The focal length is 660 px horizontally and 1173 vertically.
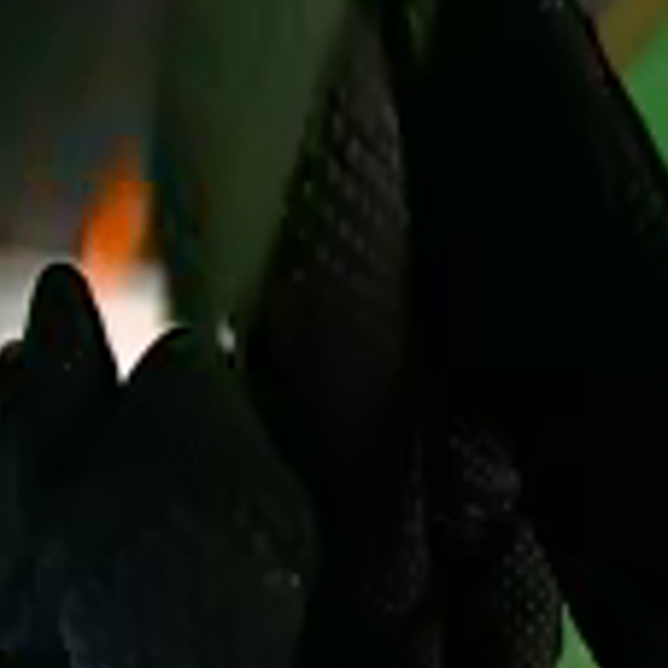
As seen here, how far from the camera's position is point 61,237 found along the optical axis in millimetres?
122

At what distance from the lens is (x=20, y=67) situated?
0.10m

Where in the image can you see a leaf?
[272, 26]

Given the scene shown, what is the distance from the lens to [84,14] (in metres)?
0.10

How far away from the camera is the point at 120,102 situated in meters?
0.11

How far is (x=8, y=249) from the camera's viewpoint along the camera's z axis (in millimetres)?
116

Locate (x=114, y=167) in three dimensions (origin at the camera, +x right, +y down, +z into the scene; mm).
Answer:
(-39, -17, 119)

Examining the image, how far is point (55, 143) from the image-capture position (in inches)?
4.27

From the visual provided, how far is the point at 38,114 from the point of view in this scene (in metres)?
0.10

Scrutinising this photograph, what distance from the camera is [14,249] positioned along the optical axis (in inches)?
4.59
